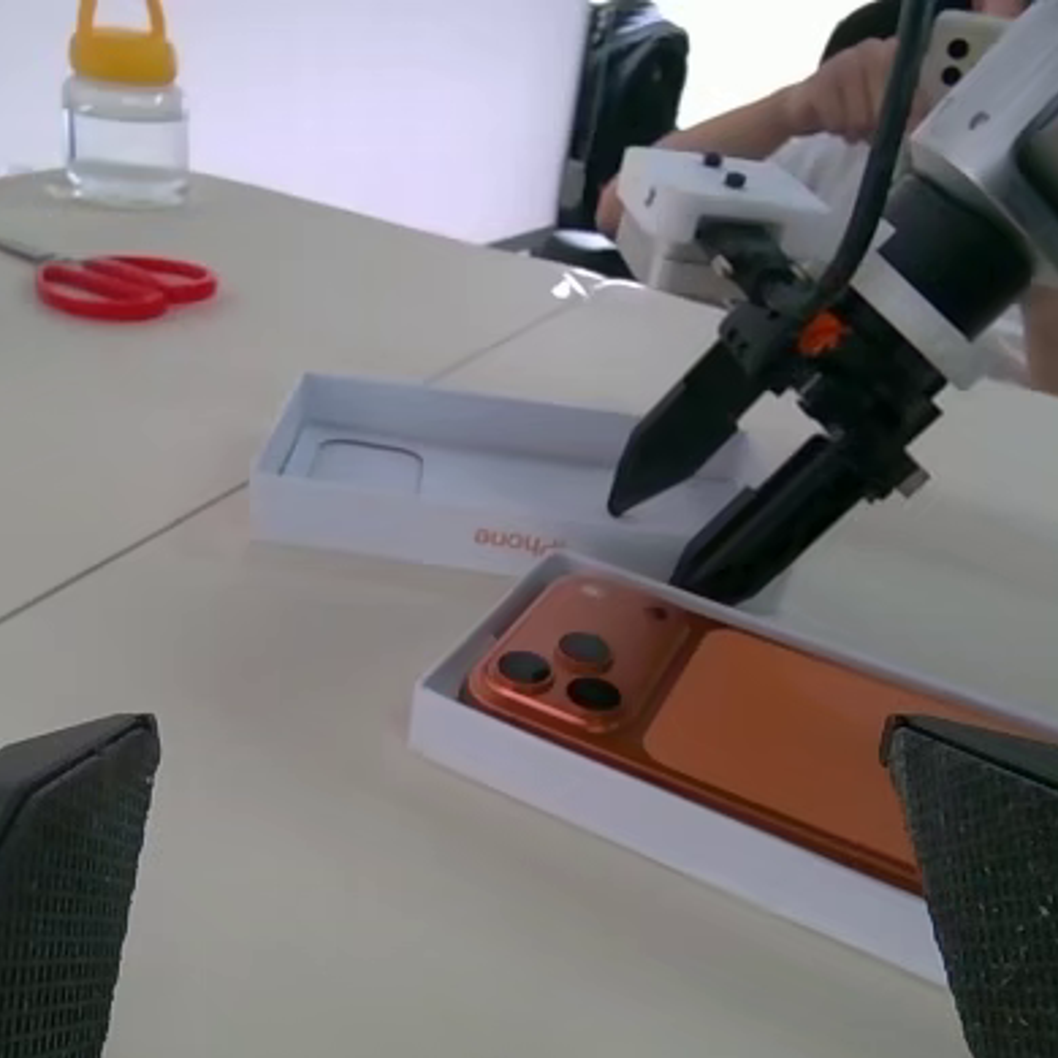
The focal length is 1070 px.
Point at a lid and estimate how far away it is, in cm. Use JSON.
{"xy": [126, 55], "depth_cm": 63.9}
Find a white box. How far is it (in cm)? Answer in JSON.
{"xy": [709, 847], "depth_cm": 24.3}
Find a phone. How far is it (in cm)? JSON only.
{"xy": [674, 698], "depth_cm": 27.1}
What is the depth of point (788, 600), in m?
0.349
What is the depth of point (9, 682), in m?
0.282
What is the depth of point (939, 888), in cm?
9.3
